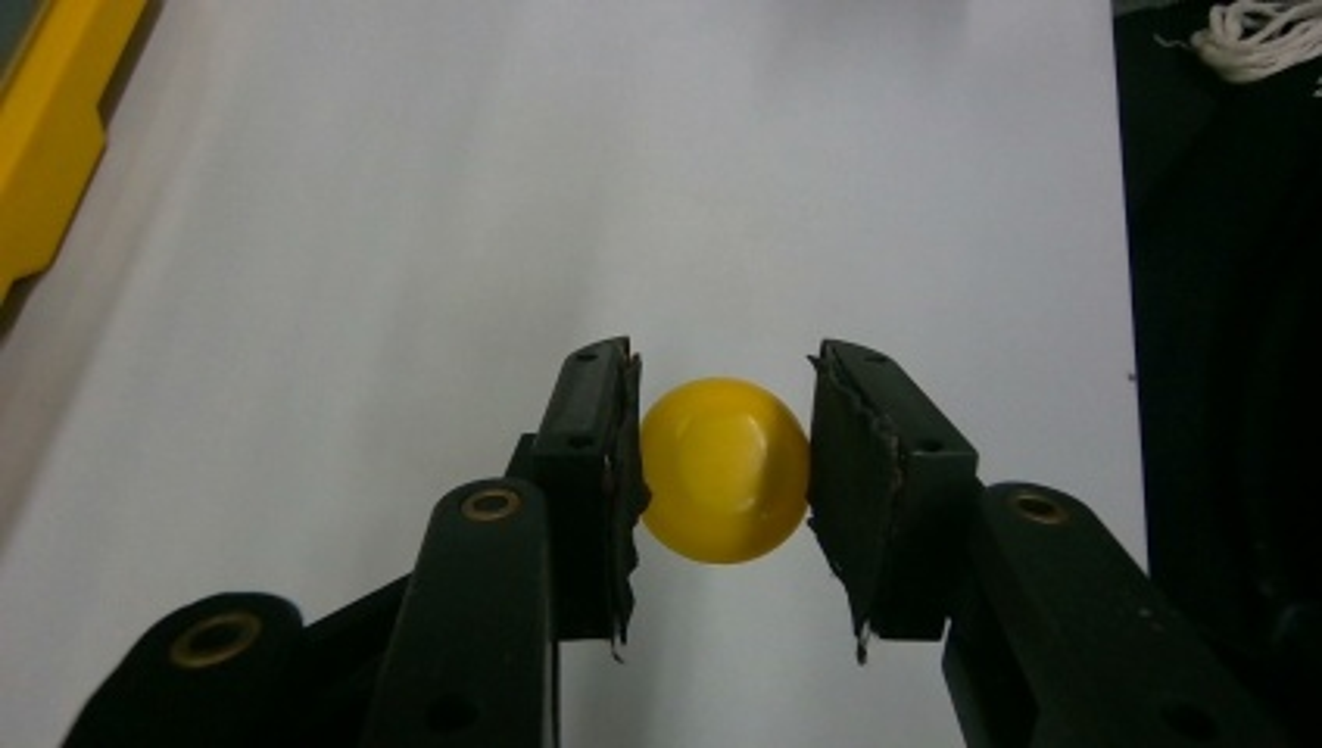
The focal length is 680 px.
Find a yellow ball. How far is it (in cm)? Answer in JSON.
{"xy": [721, 431], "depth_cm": 8.8}
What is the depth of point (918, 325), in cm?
20.4
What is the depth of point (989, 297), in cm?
20.6
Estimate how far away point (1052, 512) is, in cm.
6.9
